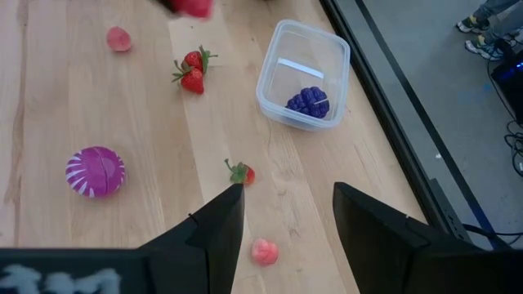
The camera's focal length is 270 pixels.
Gripper vs the small strawberry @ (189, 76) in the camera picture: move up or move down to point straight at it? Reply in plain English. In the camera picture, the jaws need to travel toward the small strawberry @ (189, 76) by going up.
Which way should the end effector shift to line up with the magenta-striped ball @ (95, 170), left or right? Reply in plain English. The magenta-striped ball @ (95, 170) is positioned to the gripper's left.
Along the approach vector, what's the offset from the TCP to the magenta-striped ball @ (95, 170)? In cm, please. Reply in plain English. The approach-axis offset between the TCP and the magenta-striped ball @ (95, 170) is 14.9 cm.
Looking at this frame, should the TCP go left to align with the small strawberry @ (189, 76)? (yes/no) Yes.
My fingers need to get to the small pink fruit @ (264, 252). Left or right, up or down, forward or back, by how much each? In cm, please. Reply in plain English. To land the fingertips on the small pink fruit @ (264, 252), translate the gripper 1.0 cm to the left, 15.5 cm down and 13.8 cm forward.
What is the projected distance from the fingertips to the red fruit @ (118, 37) along the approach direction? In cm, please. Reply in plain English. In the gripper's forward direction, the gap from the tips to the red fruit @ (118, 37) measures 30.0 cm.
Estimate the sideways and vertical offset of the red fruit @ (118, 37) from the gripper's line of sight. In cm, please. Reply in plain English. The end effector points straight at the red fruit @ (118, 37) after shifting 21.3 cm to the left and 7.2 cm up.
What's the distance from my viewpoint to the small strawberry @ (189, 76)? In cm, please. Reply in plain English. Seen from the camera, the small strawberry @ (189, 76) lies at a depth of 36.3 cm.
